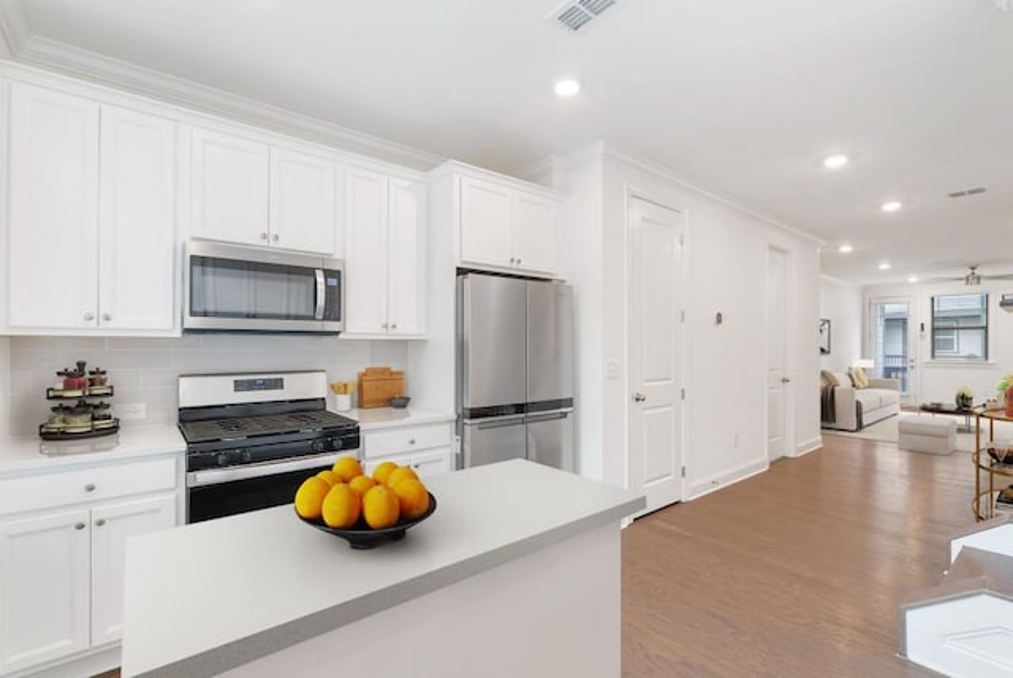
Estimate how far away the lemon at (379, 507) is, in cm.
93.9
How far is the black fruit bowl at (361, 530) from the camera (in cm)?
94.9
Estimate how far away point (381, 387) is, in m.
3.248
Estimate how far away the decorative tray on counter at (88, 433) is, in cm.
203.7
